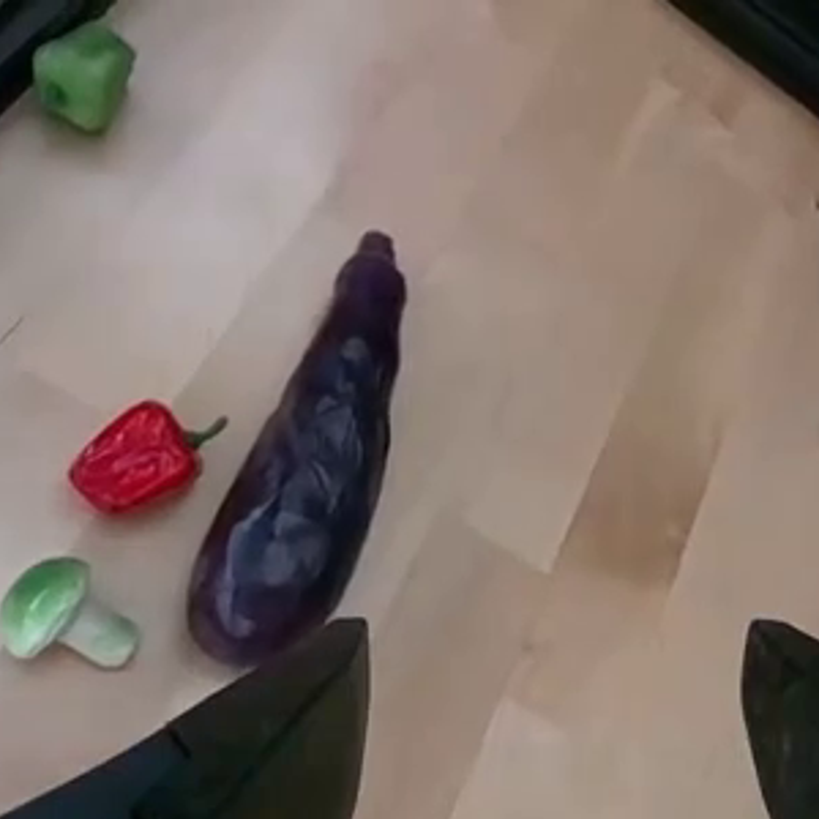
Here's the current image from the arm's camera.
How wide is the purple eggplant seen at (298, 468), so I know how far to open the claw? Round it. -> 0.04 m
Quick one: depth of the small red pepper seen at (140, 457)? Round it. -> 0.26 m
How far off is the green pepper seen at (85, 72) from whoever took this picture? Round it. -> 0.28 m
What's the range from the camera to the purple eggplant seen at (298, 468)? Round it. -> 0.26 m
